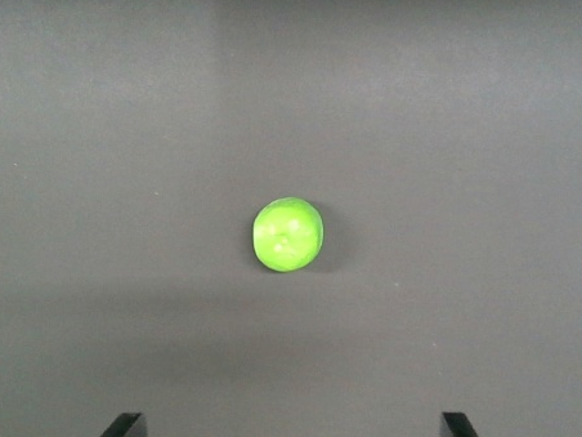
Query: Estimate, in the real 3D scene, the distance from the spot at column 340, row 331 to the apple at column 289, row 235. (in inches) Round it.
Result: 6 in.
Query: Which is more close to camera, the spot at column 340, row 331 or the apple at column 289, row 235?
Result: The apple at column 289, row 235.
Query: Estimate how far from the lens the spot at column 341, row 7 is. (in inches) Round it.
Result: 21 in.
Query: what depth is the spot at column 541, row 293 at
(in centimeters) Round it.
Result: 55 cm.
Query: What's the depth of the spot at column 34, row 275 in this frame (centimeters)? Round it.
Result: 60 cm.
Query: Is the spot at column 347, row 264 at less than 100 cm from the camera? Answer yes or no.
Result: Yes.
